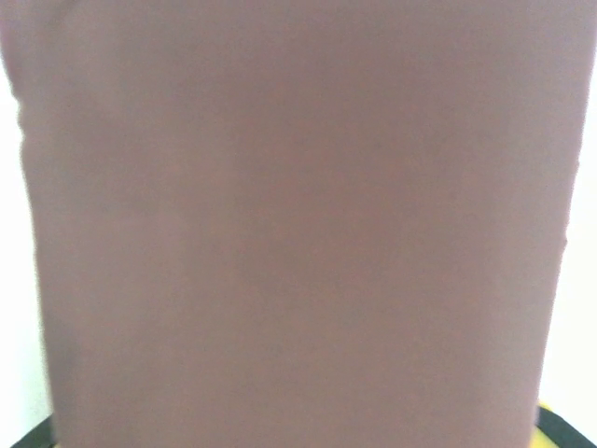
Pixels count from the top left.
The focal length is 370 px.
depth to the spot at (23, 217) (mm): 90
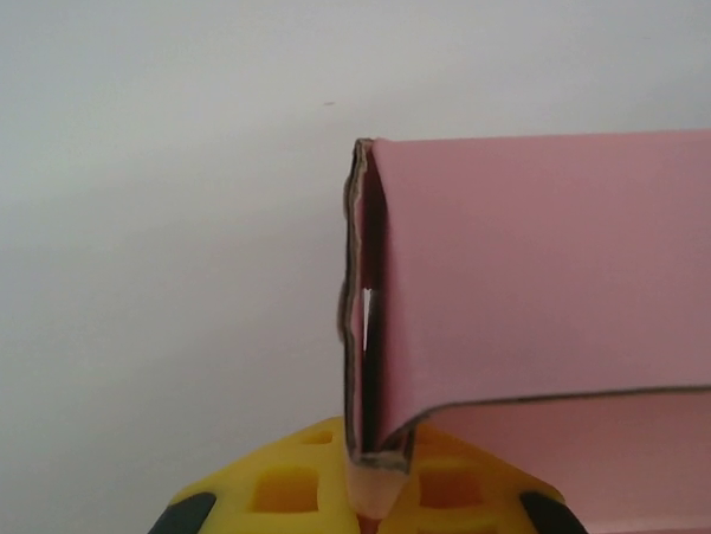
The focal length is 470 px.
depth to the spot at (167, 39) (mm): 244
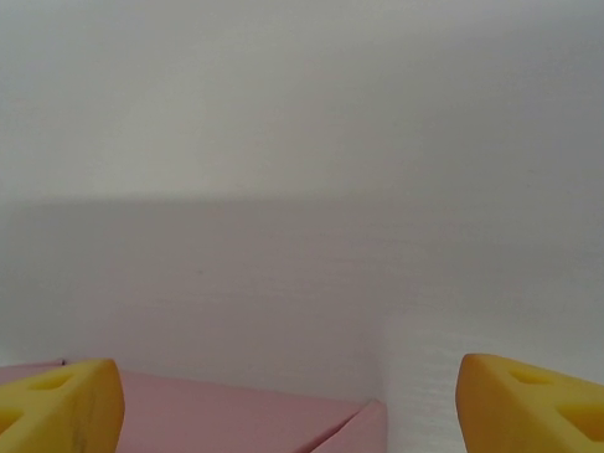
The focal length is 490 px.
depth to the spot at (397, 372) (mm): 169
